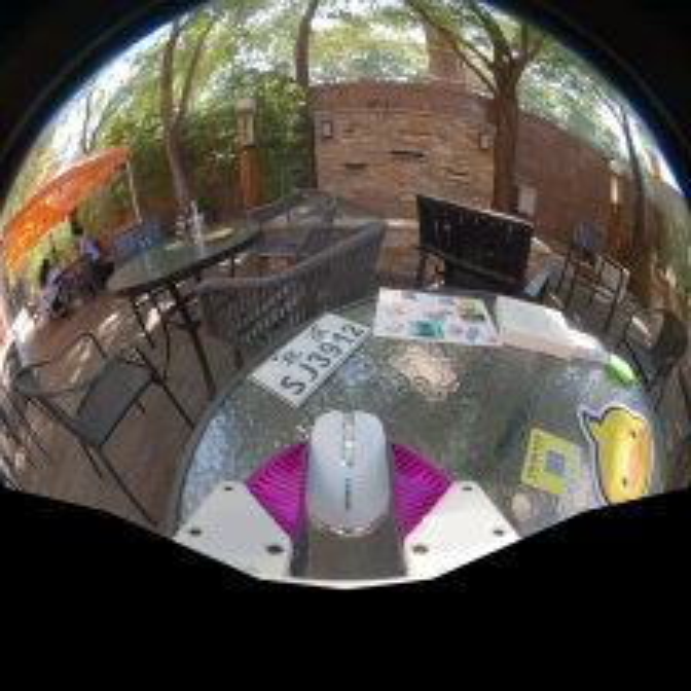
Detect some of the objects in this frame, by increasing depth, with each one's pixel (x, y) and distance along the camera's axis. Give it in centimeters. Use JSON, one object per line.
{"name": "round glass table", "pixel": [470, 411], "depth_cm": 28.7}
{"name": "white book", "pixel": [522, 325], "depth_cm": 37.5}
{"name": "sticker sheet", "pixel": [399, 313], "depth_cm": 45.0}
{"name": "gray wicker chair", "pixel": [334, 266], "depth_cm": 65.4}
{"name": "black metal chair", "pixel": [476, 248], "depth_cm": 83.3}
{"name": "gray wicker chair", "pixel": [282, 223], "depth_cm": 198.6}

